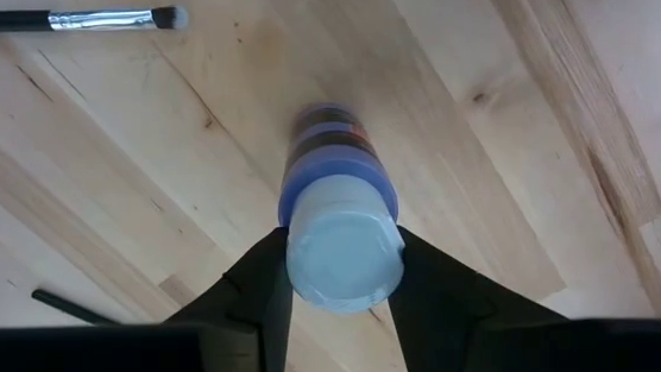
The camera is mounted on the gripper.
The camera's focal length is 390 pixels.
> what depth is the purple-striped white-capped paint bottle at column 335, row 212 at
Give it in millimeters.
85 millimeters
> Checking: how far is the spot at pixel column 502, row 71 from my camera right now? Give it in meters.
0.168 meters
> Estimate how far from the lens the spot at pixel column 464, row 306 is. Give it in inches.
2.5 inches
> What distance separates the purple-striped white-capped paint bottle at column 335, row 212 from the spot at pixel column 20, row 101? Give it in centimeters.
16.4 centimeters
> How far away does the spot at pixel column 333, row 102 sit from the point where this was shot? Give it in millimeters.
170 millimeters
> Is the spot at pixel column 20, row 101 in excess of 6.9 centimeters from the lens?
yep
